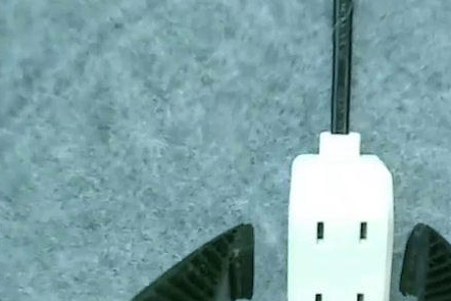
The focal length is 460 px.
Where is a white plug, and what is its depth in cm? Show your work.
Pixel: (342, 188)
Edges: (288, 230), (393, 230)
Size in the image = 393 - 288 = 105 px
Actual size ~ 2.9 cm
Depth = focal length * actual size / size in the image = 460 * 2.9 / 105 = 12.7 cm
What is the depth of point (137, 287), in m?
0.155
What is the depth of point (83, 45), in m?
0.133
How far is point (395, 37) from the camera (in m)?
0.133
